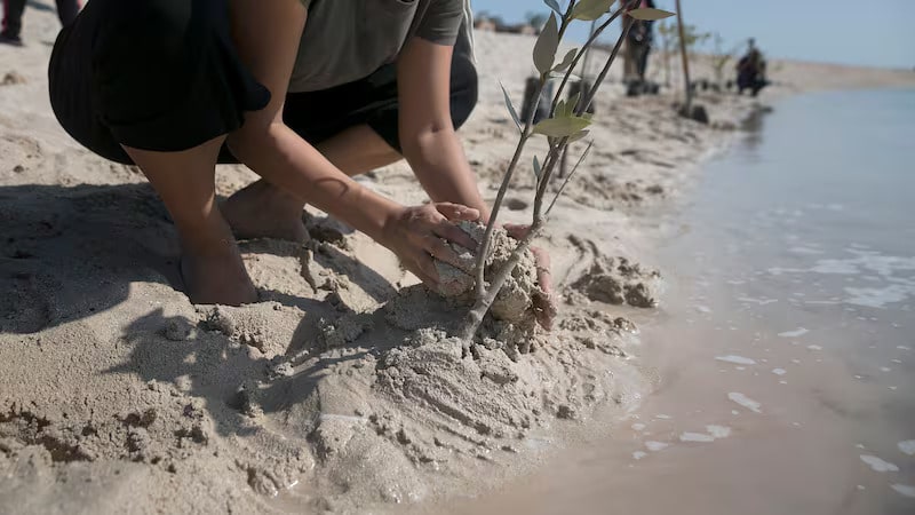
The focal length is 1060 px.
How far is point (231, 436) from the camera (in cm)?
148.4
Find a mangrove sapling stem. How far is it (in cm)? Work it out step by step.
Position in the image: (511, 172)
Endpoints: (475, 295), (573, 0)
Apparent size = √((573 − 475)² + (295 − 0)²) = 311 px
Physical size ≈ 47.0 cm
Distance = focal length × physical size ÷ apparent size = 1060 × 47.0 ÷ 311 = 160.2 cm
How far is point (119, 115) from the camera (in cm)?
164.7
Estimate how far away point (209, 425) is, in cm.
148.7
